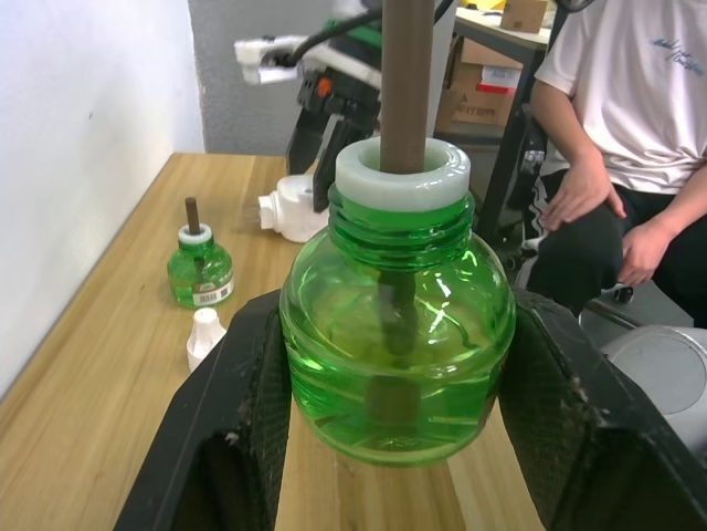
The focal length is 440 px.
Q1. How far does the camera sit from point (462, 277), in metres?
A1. 0.070 m

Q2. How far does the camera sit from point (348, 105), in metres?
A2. 0.290 m

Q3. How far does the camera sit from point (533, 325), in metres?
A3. 0.073 m

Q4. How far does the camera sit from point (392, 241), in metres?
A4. 0.065 m

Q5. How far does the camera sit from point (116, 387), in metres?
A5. 0.256 m

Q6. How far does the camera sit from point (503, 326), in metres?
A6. 0.074 m

